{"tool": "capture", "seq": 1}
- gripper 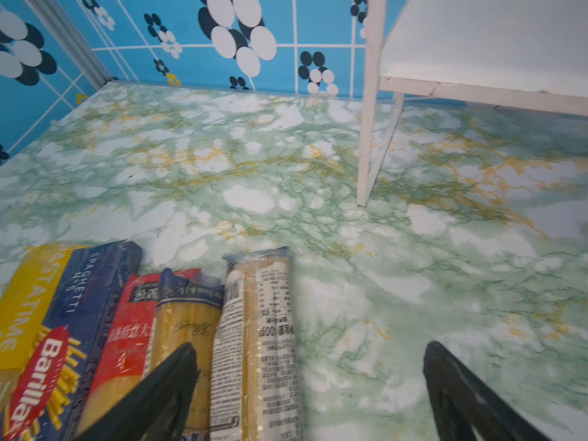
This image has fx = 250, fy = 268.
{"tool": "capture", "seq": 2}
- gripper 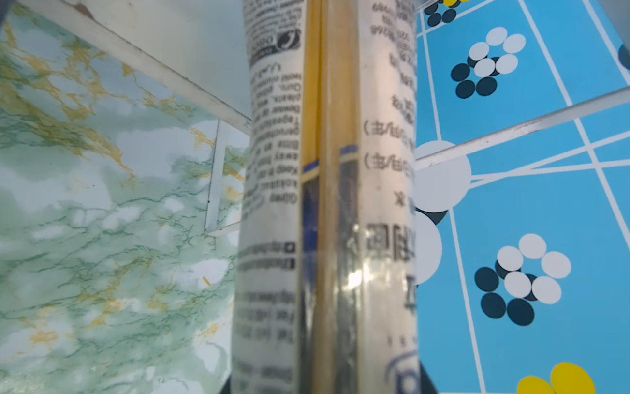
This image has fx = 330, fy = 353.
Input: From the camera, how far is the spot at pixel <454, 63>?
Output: 0.368 meters.
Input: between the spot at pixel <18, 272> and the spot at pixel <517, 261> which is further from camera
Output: The spot at pixel <517, 261>.
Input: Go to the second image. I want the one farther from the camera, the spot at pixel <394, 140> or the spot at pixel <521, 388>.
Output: The spot at pixel <521, 388>.
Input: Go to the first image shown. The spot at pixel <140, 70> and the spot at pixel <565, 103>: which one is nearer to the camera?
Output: The spot at pixel <565, 103>.
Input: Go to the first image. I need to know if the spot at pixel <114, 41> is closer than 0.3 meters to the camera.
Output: No.
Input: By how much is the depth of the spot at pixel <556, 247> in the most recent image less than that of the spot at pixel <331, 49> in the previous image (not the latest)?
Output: 0.153 meters.
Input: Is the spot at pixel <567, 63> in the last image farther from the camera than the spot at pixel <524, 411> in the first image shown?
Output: Yes.
